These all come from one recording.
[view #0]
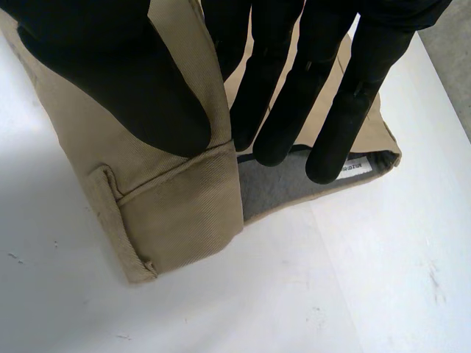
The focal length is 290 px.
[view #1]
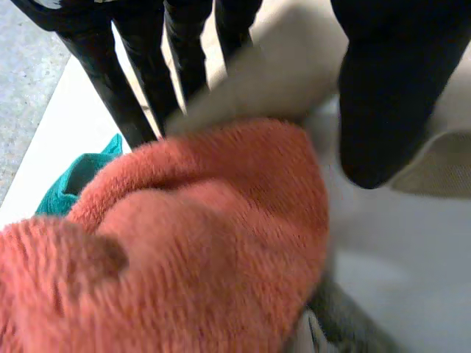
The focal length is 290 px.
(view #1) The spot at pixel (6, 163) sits 54.4 cm from the camera.
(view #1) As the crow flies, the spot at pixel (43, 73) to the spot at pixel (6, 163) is 18.4 cm.
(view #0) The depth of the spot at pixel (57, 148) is 15.1 cm.
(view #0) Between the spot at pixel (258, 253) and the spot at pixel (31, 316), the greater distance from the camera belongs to the spot at pixel (258, 253).
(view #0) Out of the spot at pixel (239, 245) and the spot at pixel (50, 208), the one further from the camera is the spot at pixel (239, 245).
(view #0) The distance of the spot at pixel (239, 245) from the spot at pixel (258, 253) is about 1.6 cm.
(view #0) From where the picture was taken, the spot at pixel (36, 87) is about 14.6 cm away.
